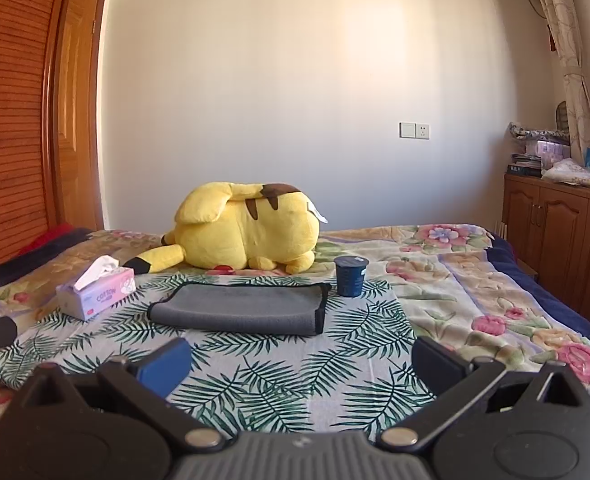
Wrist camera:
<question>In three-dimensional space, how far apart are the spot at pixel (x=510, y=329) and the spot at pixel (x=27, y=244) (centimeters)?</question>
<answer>Straight line: 124.1 cm.</answer>
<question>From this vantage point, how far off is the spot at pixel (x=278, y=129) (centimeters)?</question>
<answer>Maybe 168.3 cm.</answer>
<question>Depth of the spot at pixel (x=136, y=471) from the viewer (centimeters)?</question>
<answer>It's 4.1 cm away.</answer>
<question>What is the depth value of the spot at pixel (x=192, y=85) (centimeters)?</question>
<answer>It's about 165.4 cm away.</answer>
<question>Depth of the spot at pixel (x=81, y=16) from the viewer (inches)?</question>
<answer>Somewhere near 53.4 in.</answer>
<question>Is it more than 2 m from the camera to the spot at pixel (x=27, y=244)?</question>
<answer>No.</answer>
